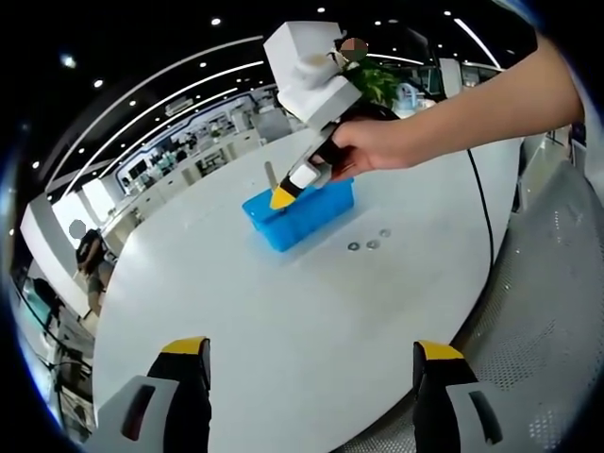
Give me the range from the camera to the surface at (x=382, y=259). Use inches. Depth: 9.4 inches.
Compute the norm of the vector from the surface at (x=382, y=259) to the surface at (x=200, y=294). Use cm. About 27.8 centimetres apart.
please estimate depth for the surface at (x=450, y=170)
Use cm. That's 35.3 centimetres.
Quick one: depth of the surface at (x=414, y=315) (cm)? About 17.3 centimetres.
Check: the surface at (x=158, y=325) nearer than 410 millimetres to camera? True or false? true
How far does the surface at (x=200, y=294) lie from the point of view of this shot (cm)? Somewhere near 27.7 centimetres.
